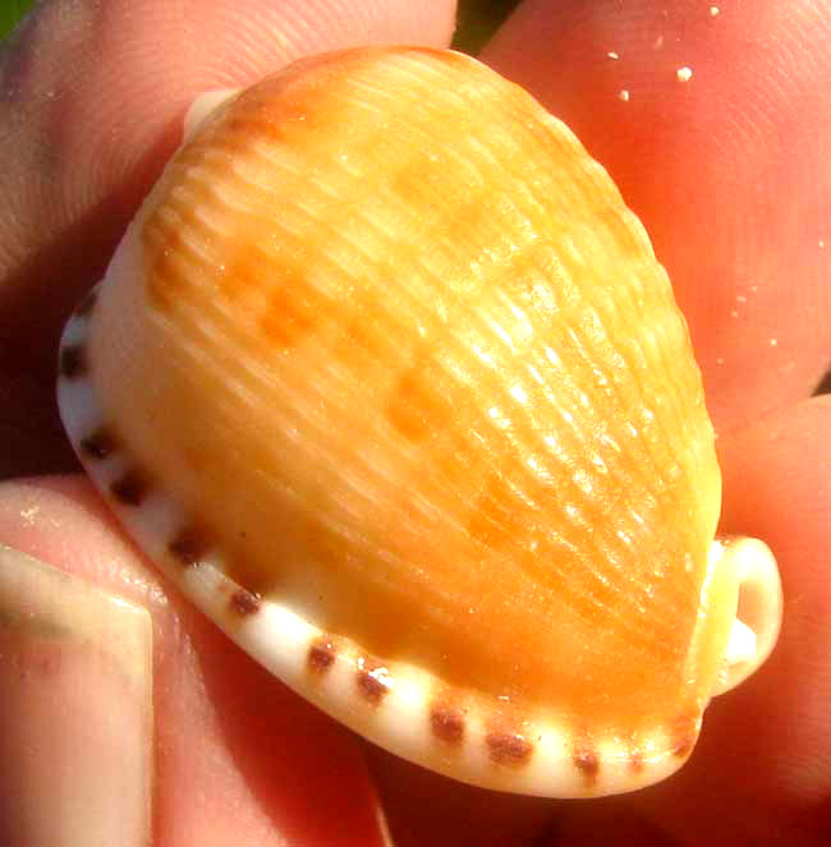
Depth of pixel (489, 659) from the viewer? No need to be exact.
approximately 0.09 metres
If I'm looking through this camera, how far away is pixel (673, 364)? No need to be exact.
approximately 0.09 metres
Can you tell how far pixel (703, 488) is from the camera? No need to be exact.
approximately 0.09 metres
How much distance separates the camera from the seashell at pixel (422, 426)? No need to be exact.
approximately 0.08 metres
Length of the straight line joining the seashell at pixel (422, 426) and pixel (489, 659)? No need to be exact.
approximately 0.01 metres
